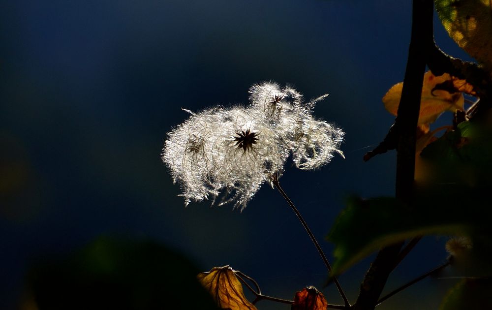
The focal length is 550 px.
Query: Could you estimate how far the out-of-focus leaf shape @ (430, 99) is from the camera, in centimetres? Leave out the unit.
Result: 32.9
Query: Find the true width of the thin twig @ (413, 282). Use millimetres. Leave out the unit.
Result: 2
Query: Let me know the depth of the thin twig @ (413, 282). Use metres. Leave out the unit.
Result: 0.285
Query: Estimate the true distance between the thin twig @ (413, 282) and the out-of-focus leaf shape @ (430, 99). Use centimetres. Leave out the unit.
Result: 11.0
